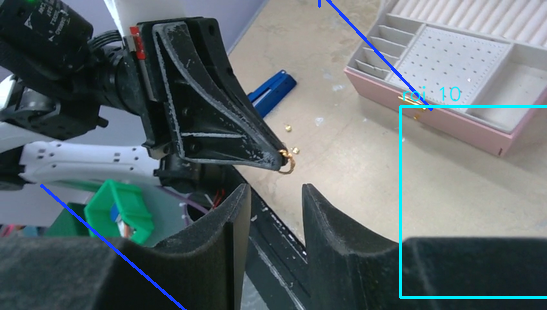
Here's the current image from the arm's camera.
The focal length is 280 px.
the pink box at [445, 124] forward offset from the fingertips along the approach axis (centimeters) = 18.4
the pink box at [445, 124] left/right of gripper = right
